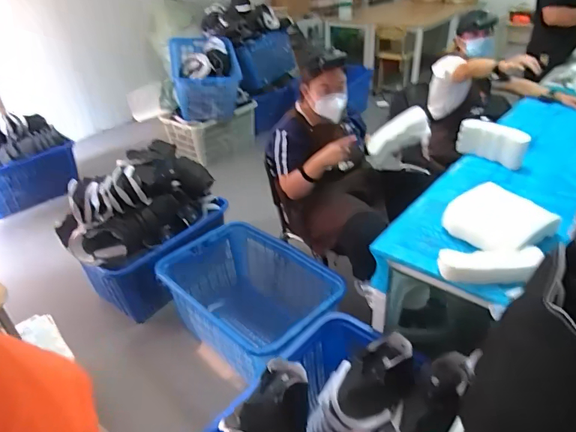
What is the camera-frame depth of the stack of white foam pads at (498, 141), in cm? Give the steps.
Edges: (458, 131), (525, 153)
True size across the line of sight ≈ 27.8 cm
Size in pixels = sqrt((525 - 458)^2 + (153 - 131)^2) = 71 px
Focal length ≈ 420 px
Distance from the camera = focal length * true size / size in pixels = 420 * 27.8 / 71 = 164.5 cm
